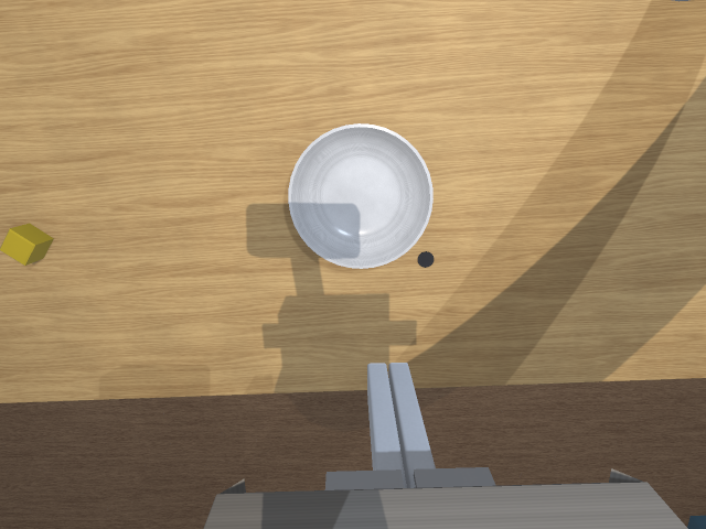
The camera's distance to the block @ (25, 244) comes out to 17 inches.
The camera sees the coin @ (425, 259) at a depth of 17 inches.
Comparing the spot at (163, 476) with the spot at (94, 366), the object at greater depth is the spot at (163, 476).
When the spot at (168, 365) and the spot at (398, 250) are compared by distance to the camera, the closer is the spot at (398, 250).
From the lens, the bowl @ (361, 196) is about 17 inches away.
Subtracting the depth of the spot at (38, 205) from that of the spot at (205, 482) gives 42 inches.
Looking through the camera, the spot at (288, 47) is about 15 inches away.
The segment joining the spot at (398, 250) and the block @ (25, 244) has a length of 15 inches.
